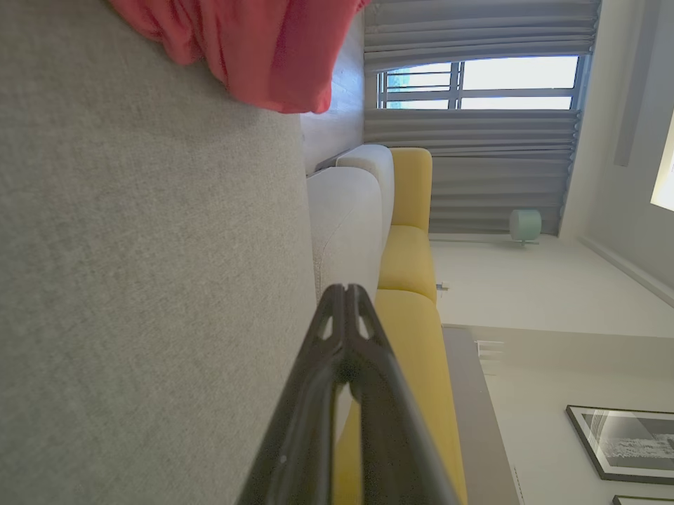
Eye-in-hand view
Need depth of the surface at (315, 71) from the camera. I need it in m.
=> Somewhere near 0.149 m.
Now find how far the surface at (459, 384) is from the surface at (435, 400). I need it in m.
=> Just about 0.594 m.
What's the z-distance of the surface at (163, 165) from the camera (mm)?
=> Estimated at 154 mm.
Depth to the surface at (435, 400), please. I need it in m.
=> Somewhere near 1.043 m.
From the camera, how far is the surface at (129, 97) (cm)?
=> I'd say 13.6 cm.
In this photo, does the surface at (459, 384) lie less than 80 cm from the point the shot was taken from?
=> nope
